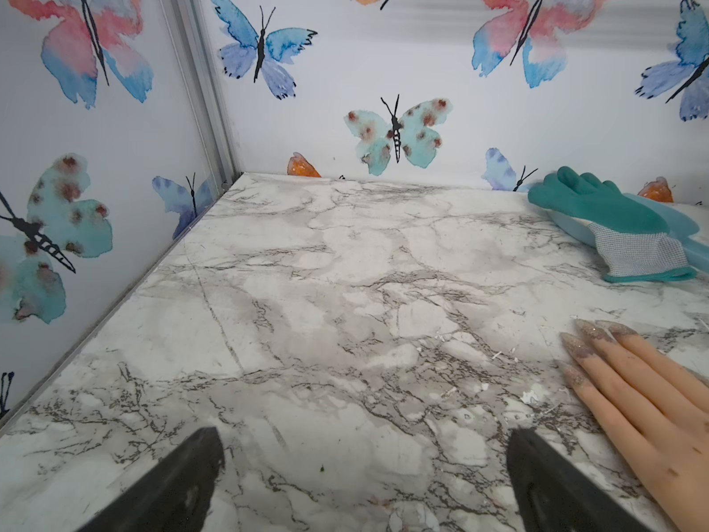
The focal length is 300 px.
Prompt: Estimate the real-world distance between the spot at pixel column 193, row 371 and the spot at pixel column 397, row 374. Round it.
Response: 15 cm

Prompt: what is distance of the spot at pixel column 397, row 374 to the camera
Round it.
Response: 22 cm

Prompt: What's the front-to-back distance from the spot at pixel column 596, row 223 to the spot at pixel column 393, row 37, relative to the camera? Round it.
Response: 7 cm

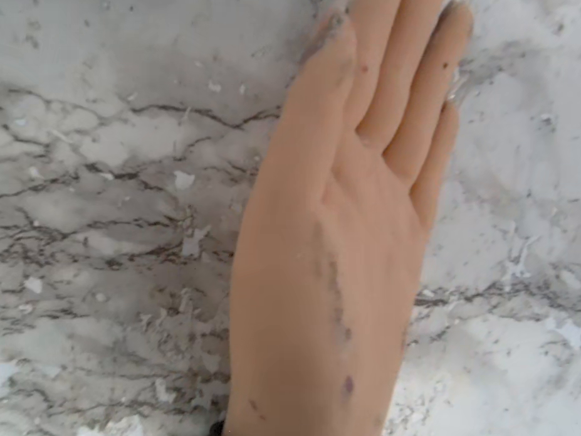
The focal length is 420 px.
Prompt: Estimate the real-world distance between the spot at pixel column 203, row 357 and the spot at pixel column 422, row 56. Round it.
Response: 13 cm

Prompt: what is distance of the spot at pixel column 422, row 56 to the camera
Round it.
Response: 17 cm

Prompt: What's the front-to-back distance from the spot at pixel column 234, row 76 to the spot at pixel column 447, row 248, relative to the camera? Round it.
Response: 5 cm

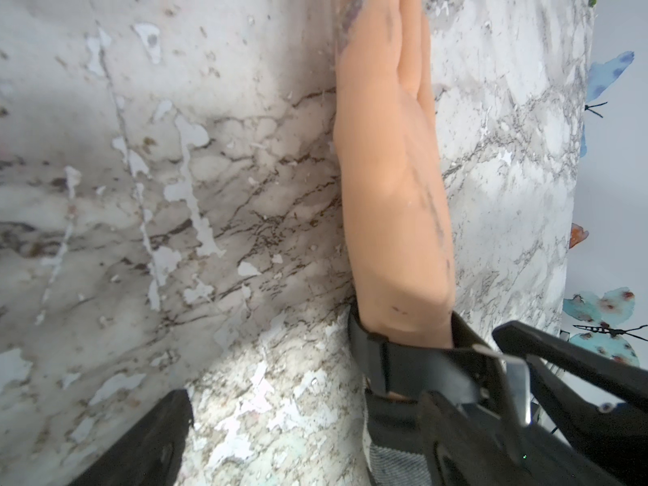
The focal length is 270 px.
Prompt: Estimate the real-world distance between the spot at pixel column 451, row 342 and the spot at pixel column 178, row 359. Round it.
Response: 12 cm

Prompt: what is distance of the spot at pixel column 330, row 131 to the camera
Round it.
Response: 13 cm

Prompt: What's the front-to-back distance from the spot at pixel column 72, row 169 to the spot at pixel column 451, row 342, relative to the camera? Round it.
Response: 6 cm

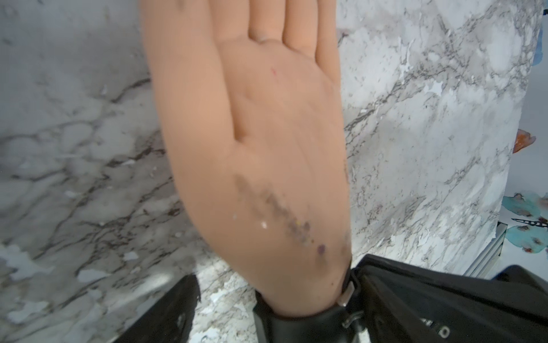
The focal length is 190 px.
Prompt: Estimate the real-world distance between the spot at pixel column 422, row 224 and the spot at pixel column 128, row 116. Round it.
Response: 27 cm

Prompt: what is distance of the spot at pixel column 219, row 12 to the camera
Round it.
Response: 6 cm

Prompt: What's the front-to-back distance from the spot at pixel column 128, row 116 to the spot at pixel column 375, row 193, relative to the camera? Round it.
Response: 9 cm

